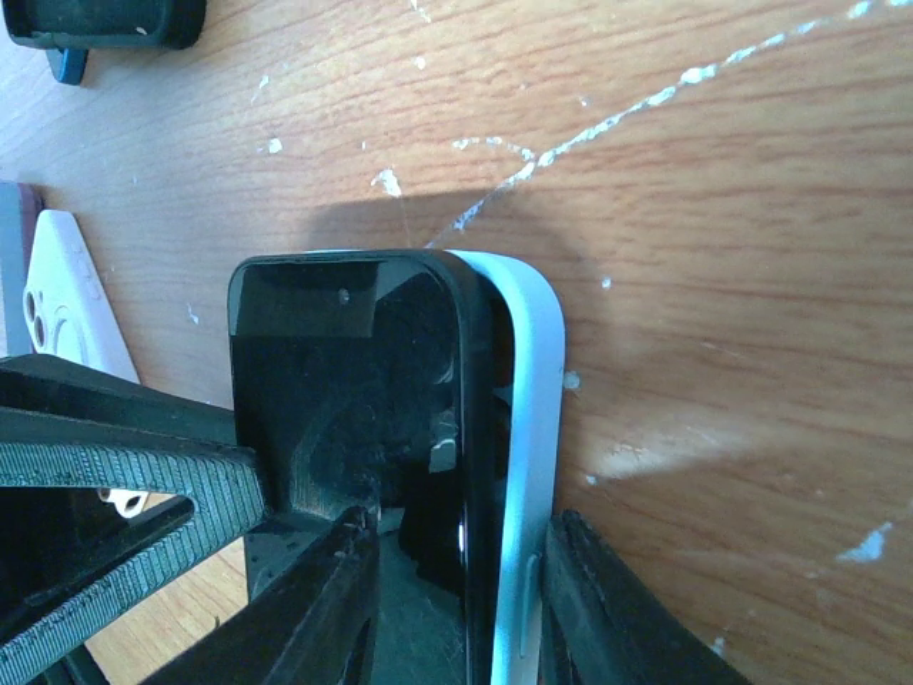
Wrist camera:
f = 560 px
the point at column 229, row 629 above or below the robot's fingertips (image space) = Below.
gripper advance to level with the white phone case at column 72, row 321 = 0.149 m.
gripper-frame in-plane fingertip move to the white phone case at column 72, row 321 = 0.174 m left, 0.034 m down.
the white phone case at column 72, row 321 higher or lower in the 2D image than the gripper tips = Higher.
